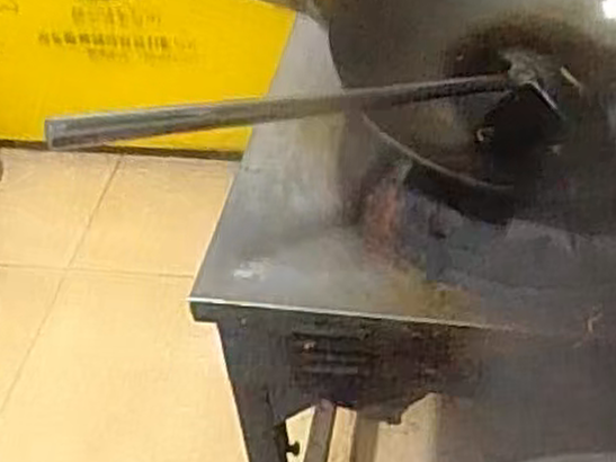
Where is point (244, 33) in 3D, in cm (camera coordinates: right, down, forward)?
(-11.6, -36.5, 159.9)

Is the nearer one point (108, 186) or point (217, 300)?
point (217, 300)

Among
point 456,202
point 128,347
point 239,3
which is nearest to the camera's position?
point 456,202

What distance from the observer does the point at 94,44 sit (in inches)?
66.37

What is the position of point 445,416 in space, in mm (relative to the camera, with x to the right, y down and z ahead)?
(223, 298, 1403)

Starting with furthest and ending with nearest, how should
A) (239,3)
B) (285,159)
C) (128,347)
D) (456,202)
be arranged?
(128,347), (239,3), (285,159), (456,202)

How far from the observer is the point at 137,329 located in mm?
1795

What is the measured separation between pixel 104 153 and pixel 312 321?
126.2 centimetres

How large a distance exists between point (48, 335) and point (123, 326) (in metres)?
0.144

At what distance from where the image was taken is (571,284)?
69.4 centimetres

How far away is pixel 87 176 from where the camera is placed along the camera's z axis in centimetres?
187.9

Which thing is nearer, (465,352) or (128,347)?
(465,352)

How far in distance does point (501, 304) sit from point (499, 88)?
198 millimetres

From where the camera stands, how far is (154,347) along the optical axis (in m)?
1.784

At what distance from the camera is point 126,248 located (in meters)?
1.820

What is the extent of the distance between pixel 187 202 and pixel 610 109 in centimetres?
122.0

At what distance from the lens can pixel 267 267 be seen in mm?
777

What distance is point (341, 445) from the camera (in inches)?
55.60

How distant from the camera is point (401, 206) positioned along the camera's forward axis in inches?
29.56

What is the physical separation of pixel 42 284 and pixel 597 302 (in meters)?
1.364

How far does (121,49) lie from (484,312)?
1169mm

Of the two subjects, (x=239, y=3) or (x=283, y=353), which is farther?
(x=239, y=3)

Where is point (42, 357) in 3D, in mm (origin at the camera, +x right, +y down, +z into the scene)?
(-512, 243, 1805)
